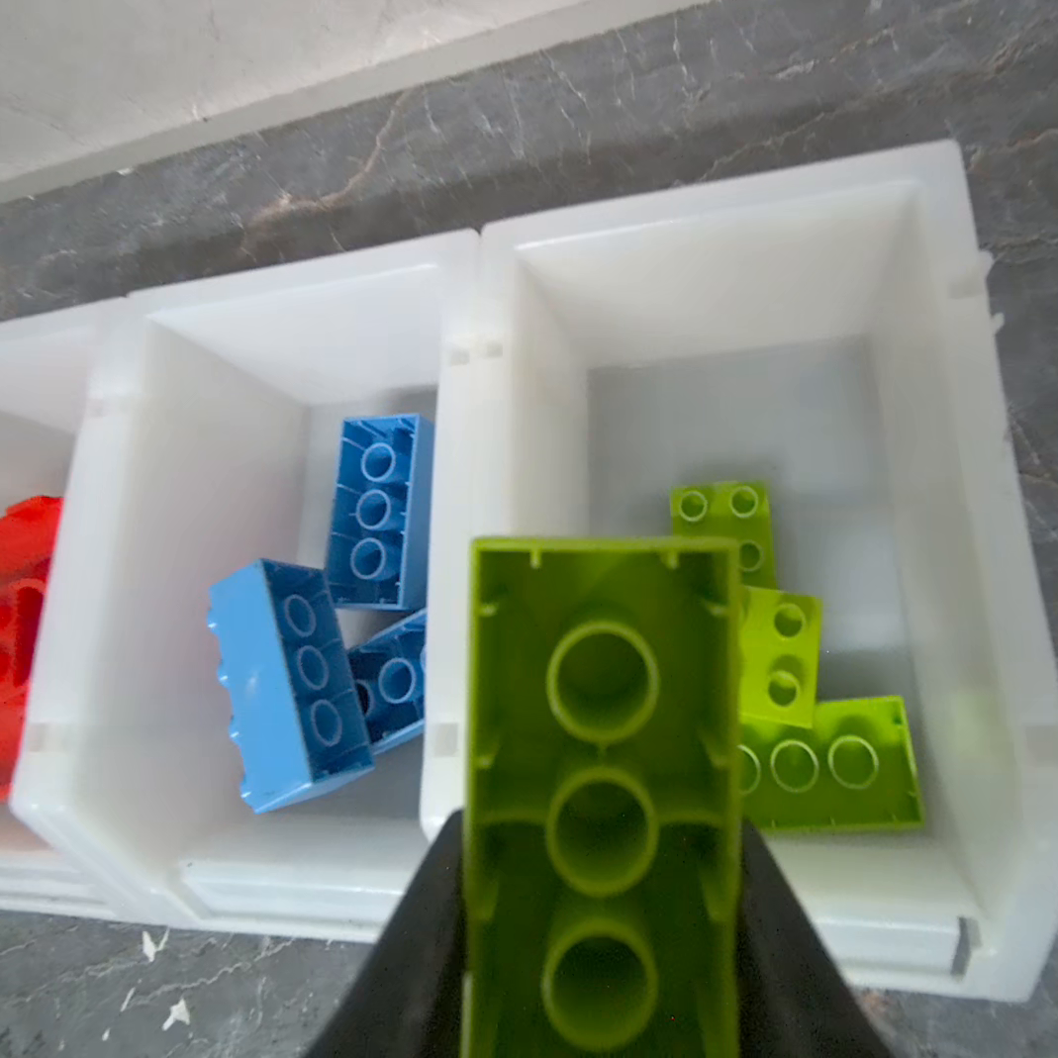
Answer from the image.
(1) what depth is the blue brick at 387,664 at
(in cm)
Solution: 21.0 cm.
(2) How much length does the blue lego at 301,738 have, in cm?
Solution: 6.3 cm.
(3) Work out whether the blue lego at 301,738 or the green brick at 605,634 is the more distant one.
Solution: The blue lego.
